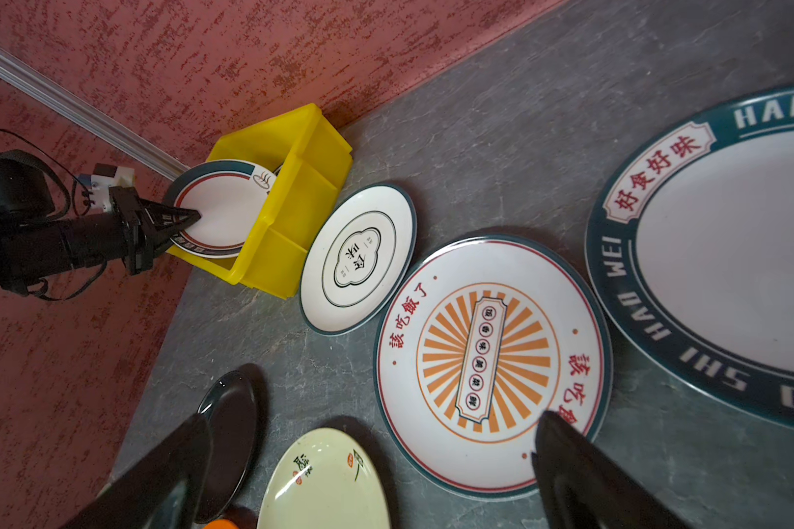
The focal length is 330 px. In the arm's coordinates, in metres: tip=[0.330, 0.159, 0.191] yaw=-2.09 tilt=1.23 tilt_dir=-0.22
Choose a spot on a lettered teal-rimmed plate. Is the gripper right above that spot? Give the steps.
Lettered teal-rimmed plate: pixel (742, 265)
Where the gripper would land: (547, 476)
Error right in the picture ≈ 0.135 m
Error up in the picture ≈ 0.086 m
Picture right, in the arm's axes = (cos(yaw), sin(yaw)) = (cos(-2.09), sin(-2.09)) = (-0.496, -0.868)
Picture up, in the arm's axes = (-sin(yaw), cos(yaw)) = (0.868, -0.496)
Move = error right * picture right + error up * picture up = 0.135 * (-0.496, -0.868) + 0.086 * (0.868, -0.496) = (0.008, -0.160) m
Goal = tip + move = (0.330, 0.159) + (0.008, -0.160) = (0.338, -0.001) m
Distance to move = sqrt(0.008^2 + (-0.160)^2) = 0.160 m
Lined up (within 0.02 m)? 0.160 >= 0.02, so no
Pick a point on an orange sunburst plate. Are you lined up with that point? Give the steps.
Orange sunburst plate: pixel (488, 362)
Where the gripper would land: (547, 476)
Error right in the picture ≈ -0.019 m
Error up in the picture ≈ 0.069 m
Picture right, in the arm's axes = (cos(yaw), sin(yaw)) = (cos(-2.09), sin(-2.09)) = (-0.496, -0.868)
Picture up, in the arm's axes = (-sin(yaw), cos(yaw)) = (0.868, -0.496)
Move = error right * picture right + error up * picture up = -0.019 * (-0.496, -0.868) + 0.069 * (0.868, -0.496) = (0.069, -0.018) m
Goal = tip + move = (0.330, 0.159) + (0.069, -0.018) = (0.399, 0.141) m
Distance to move = sqrt(0.069^2 + (-0.018)^2) = 0.071 m
Lined up (within 0.02 m)? 0.071 >= 0.02, so no
